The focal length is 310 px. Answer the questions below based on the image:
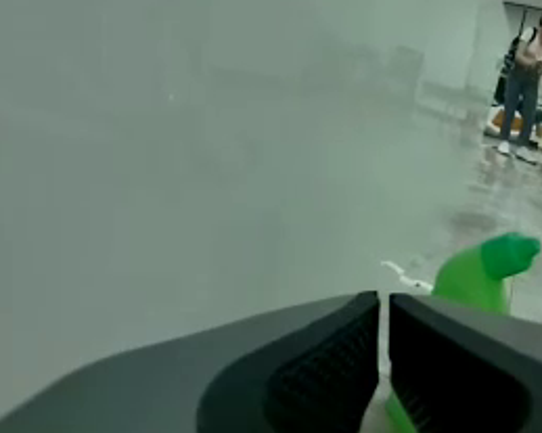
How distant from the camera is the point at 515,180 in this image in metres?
1.411

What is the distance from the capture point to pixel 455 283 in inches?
8.77

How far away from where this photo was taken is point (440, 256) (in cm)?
61.4

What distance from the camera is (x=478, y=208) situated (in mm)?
915

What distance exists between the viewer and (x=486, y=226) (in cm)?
78.1

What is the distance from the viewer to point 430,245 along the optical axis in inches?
25.70

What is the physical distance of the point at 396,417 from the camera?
31.3 centimetres

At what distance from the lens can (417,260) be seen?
0.597 metres

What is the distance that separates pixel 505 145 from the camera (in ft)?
7.996
